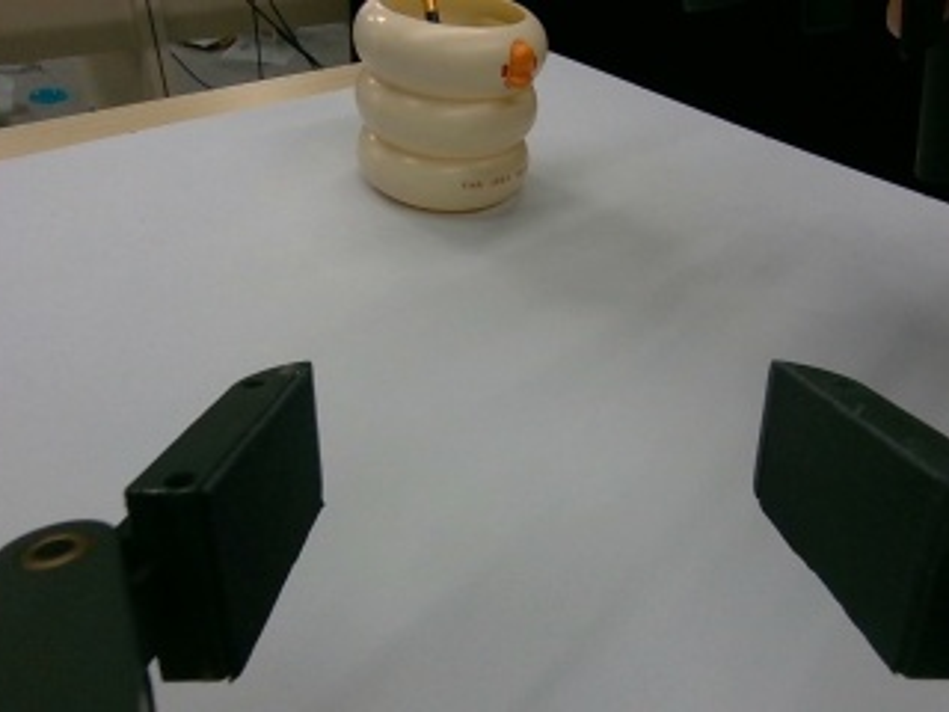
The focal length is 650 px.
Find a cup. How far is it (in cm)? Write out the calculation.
Position in the image: (443, 93)
Edges: (357, 105), (535, 105)
Size in pixels = 535 - 357 = 178 px
Real size ≈ 9.6 cm
Distance from the camera = focal length * real size / size in pixels = 650 * 9.6 / 178 = 35.1 cm
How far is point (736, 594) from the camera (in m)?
0.209
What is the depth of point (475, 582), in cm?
20.2
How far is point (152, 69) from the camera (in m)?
1.549
